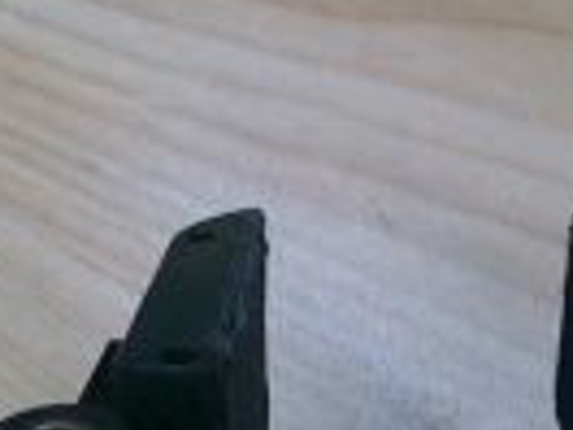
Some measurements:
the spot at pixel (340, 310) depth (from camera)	0.134 meters
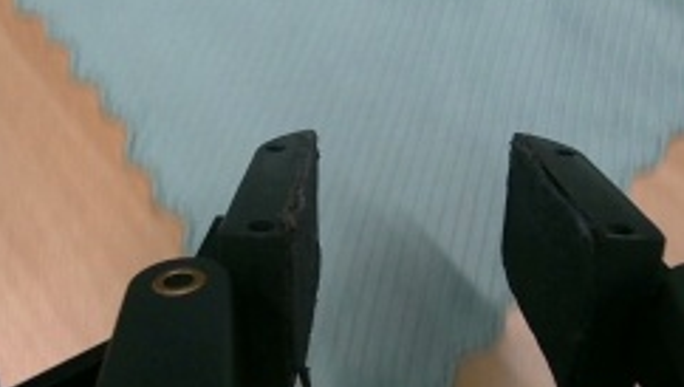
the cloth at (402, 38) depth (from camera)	0.149 meters
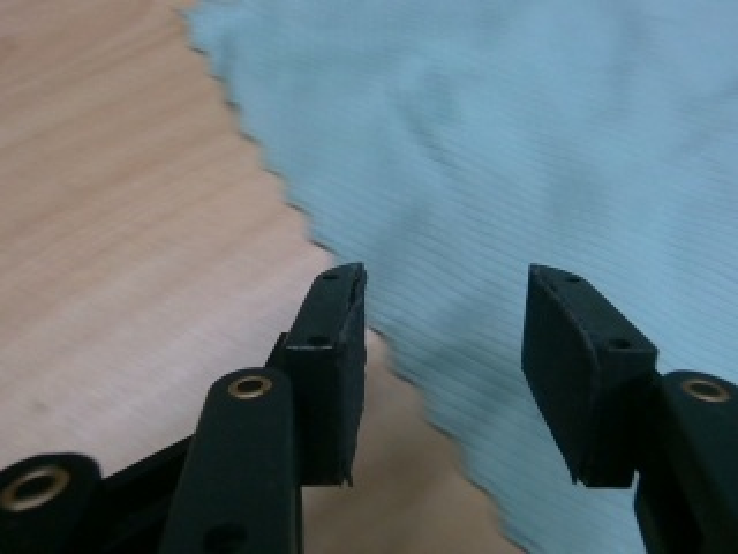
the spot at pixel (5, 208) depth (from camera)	0.135 meters
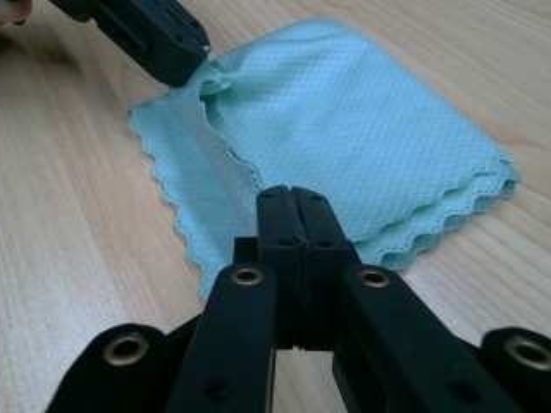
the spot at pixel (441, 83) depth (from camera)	0.186 meters
